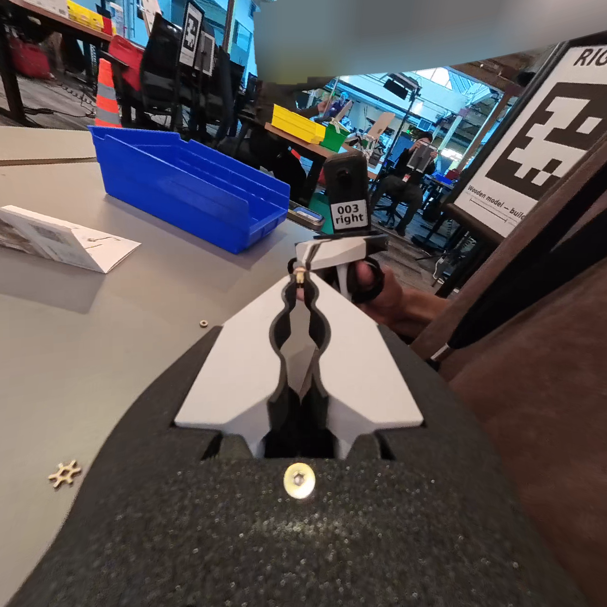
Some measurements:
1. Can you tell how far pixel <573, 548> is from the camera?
Around 11.8cm.
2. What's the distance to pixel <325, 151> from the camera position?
Around 150.9cm.
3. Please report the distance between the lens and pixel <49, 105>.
Around 260.9cm.
